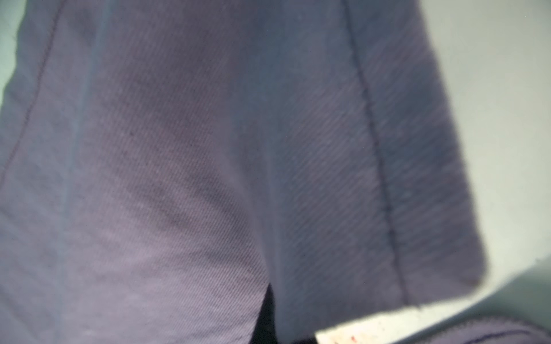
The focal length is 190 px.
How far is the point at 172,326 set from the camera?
0.10m

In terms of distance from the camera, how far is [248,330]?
105mm

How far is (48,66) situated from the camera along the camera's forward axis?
0.08 meters

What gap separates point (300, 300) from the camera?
2.45 inches

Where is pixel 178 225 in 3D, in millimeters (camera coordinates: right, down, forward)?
(-47, 21, 90)

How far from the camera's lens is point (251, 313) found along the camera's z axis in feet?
0.33

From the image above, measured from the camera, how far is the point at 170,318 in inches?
4.04

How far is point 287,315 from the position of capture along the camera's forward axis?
2.55 inches

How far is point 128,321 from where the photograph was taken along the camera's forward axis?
0.10m

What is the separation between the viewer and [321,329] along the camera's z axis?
0.06 m
